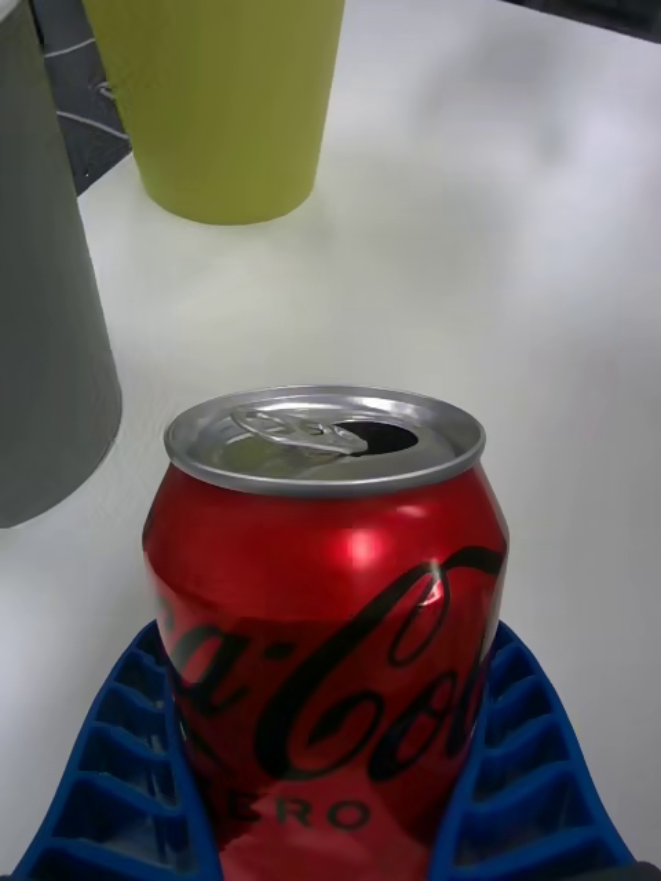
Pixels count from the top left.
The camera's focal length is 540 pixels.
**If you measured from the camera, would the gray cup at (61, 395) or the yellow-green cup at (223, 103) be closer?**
gray cup

